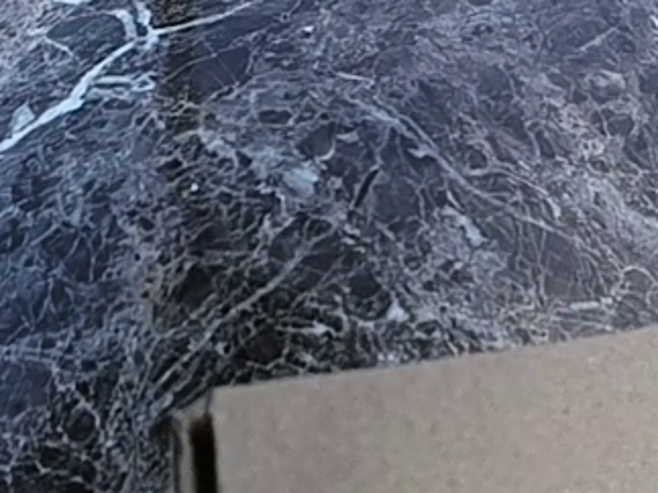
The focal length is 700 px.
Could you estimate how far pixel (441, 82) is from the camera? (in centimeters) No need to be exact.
Depth: 24 cm.
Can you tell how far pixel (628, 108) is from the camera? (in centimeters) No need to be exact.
It's roughly 24 cm from the lens.
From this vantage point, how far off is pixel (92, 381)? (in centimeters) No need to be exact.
It's roughly 16 cm from the lens.
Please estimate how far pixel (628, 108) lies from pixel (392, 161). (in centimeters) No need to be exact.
My estimate is 10 cm.
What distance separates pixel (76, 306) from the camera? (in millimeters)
Approximately 172 mm.
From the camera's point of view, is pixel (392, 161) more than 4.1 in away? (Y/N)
Y
